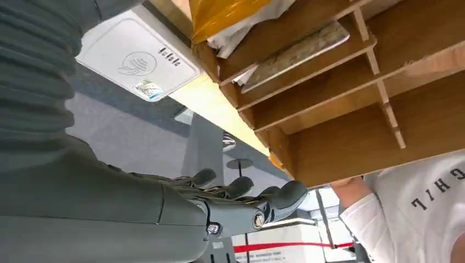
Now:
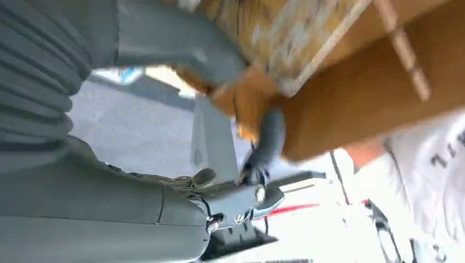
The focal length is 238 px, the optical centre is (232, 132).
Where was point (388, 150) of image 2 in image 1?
[373, 191]
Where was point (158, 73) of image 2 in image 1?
[178, 98]
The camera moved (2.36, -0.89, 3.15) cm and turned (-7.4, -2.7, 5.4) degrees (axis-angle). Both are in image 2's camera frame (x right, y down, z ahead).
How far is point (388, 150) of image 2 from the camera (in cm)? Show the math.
Same point in image 1: (373, 191)
Lens distortion: small
With the camera's turn undone = (373, 191) rotated by (7.4, 2.7, -5.4) degrees = (389, 146)
Disparity in y = 146 - 150 = -4 px, too small to triangulate
Depth ~ 67.6 cm
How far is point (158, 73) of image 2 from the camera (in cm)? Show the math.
Same point in image 1: (178, 98)
Lens distortion: small
With the camera's turn undone = (178, 98) rotated by (7.4, 2.7, -5.4) degrees = (184, 71)
Disparity in x = 184 - 158 = 26 px
Pixels from centre = 184 - 232 = -48 px
Depth = (focal length * move right - pixels from centre * move ahead) / disparity = (238 * 2.36 - (-48) * 3.15) / 26 = (561.68 - (-151.2)) / 26 = 712.88 / 26 = 27.4 cm
